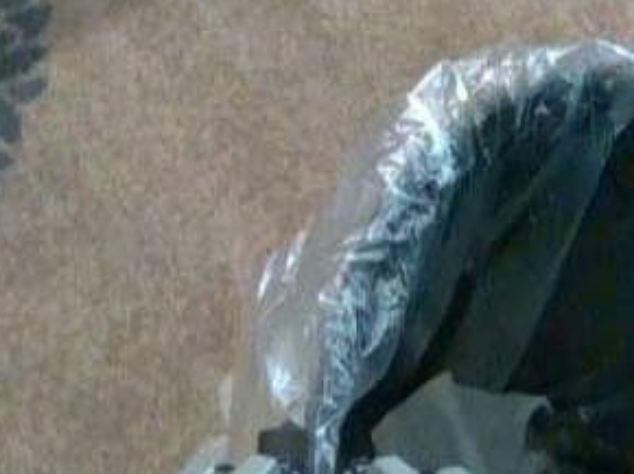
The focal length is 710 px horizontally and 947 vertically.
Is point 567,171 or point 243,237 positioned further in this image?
point 243,237

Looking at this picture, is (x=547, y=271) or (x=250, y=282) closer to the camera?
(x=547, y=271)

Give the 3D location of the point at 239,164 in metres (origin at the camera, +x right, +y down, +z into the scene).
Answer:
(-0.070, -0.049, 0.622)

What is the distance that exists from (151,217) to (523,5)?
432 millimetres

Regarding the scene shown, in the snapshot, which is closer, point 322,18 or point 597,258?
point 597,258

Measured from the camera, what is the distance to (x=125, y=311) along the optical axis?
21.68 inches

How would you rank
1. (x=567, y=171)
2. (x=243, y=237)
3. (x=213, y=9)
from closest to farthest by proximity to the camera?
(x=567, y=171) → (x=243, y=237) → (x=213, y=9)

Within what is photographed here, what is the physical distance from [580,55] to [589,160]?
0.080 ft

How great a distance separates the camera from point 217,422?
0.529 m

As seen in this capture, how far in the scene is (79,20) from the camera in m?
0.655

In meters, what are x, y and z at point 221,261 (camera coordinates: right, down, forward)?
(-0.080, 0.014, 0.582)

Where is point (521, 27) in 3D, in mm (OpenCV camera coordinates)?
(211, -165, 747)

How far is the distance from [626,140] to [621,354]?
69mm

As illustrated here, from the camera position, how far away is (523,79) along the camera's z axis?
0.211m

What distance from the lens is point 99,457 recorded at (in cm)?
50.3

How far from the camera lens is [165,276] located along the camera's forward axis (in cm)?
56.7

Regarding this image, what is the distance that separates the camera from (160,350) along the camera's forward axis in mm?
543

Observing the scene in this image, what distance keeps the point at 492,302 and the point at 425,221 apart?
0.195 ft

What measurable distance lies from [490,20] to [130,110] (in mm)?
376

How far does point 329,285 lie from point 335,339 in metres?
0.013

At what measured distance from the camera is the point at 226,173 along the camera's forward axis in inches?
24.25

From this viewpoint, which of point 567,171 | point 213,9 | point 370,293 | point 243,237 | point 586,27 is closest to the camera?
point 370,293

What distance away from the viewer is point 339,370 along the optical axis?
0.171 m
